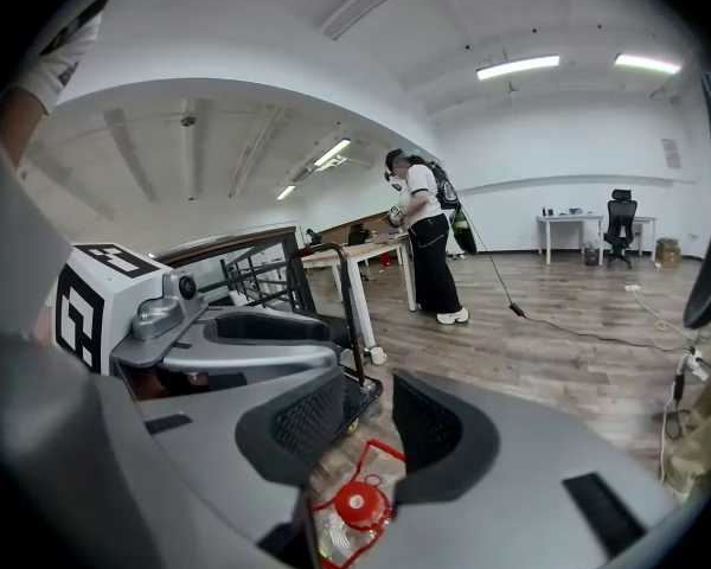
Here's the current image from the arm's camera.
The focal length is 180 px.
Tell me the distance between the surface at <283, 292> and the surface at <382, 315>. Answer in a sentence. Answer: They're about 1.05 m apart.
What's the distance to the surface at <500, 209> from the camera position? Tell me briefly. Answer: About 2.77 m.
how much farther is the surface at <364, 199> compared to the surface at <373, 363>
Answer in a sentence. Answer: The surface at <364, 199> is farther by 3.76 m.
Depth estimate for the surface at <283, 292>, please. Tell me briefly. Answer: Approximately 1.15 m.
